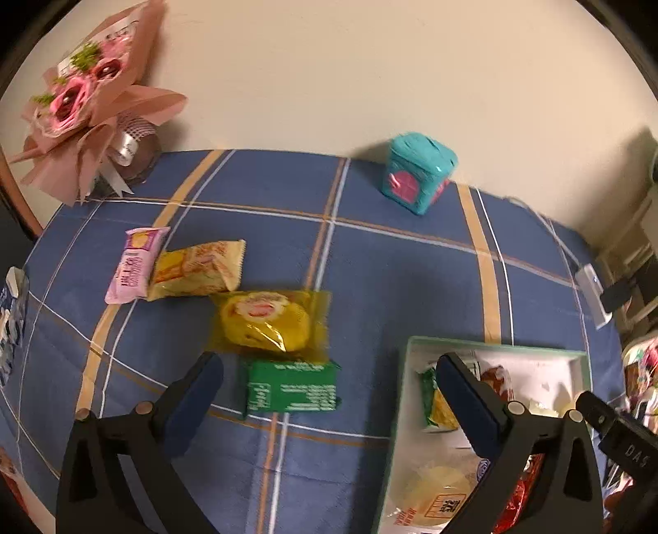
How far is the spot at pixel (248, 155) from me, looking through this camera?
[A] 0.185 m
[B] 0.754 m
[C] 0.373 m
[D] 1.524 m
C
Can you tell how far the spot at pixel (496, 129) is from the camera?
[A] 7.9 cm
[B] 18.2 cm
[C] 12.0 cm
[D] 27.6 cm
D
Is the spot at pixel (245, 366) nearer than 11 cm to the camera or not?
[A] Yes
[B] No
B
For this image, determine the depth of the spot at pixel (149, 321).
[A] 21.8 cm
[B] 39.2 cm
A
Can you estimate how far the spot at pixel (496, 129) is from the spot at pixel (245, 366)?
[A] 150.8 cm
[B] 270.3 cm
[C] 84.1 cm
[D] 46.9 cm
D
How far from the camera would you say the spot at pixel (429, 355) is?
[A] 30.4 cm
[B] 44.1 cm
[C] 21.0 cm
C
